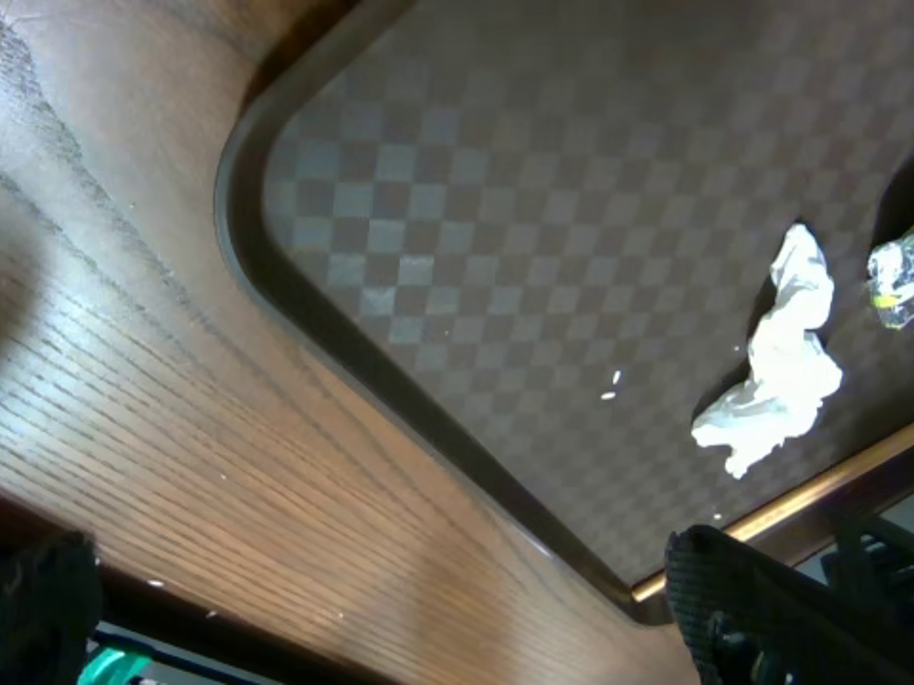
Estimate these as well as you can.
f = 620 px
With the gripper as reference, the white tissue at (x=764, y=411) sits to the right.
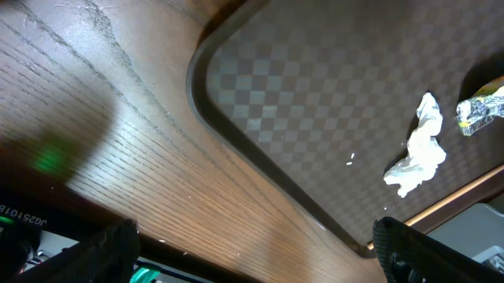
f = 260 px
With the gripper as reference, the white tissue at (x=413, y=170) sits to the right.
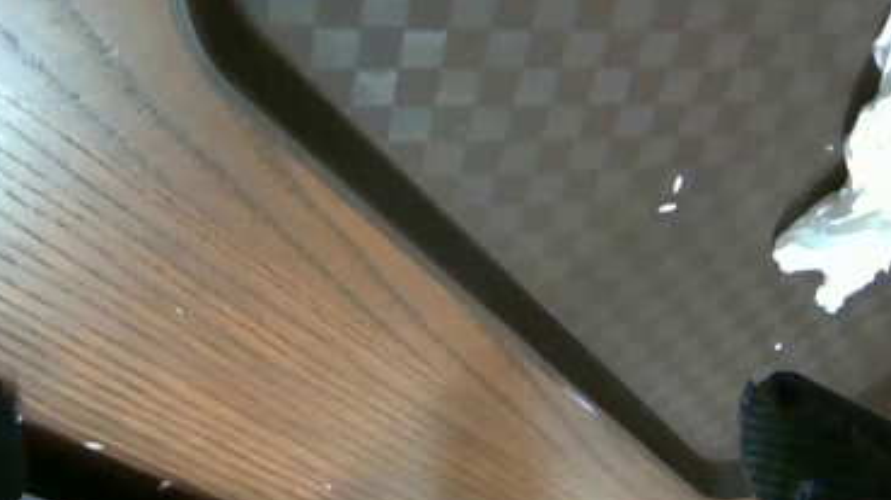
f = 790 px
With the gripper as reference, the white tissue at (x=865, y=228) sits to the right.
